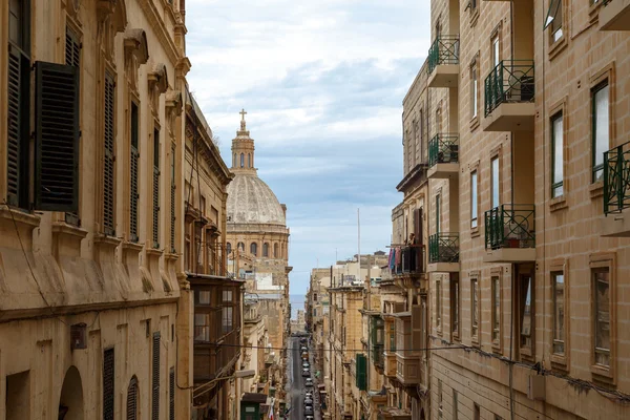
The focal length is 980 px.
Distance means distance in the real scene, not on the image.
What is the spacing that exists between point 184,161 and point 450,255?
703 centimetres

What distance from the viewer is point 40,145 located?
356 inches

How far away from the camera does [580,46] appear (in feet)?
46.6

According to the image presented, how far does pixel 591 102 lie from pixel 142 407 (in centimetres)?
853

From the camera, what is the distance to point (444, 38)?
2589 cm

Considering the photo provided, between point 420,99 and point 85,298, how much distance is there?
72.4 ft

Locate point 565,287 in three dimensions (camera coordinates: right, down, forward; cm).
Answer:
(381, 117, 1489)

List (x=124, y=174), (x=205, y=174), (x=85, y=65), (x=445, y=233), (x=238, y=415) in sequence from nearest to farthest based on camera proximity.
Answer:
(x=85, y=65), (x=124, y=174), (x=445, y=233), (x=205, y=174), (x=238, y=415)

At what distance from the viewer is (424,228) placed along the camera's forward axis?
30.5 meters

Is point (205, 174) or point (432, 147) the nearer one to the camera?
point (432, 147)

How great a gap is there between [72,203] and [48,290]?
1.10 meters

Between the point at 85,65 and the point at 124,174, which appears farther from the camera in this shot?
the point at 124,174

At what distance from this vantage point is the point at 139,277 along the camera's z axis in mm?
15594

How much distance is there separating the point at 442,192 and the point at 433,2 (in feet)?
20.8

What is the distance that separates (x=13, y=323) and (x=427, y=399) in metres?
21.9

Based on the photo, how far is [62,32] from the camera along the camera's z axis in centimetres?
1044

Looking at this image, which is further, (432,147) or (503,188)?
(432,147)

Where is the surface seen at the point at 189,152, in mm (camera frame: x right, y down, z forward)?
(-3237, -1476, 25234)

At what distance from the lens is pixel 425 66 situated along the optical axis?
29516 mm

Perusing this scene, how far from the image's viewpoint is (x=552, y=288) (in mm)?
15852

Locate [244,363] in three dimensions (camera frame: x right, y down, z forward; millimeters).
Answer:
(-3897, 8458, 53781)

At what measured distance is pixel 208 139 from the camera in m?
28.8

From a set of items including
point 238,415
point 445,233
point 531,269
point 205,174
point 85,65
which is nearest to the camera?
point 85,65
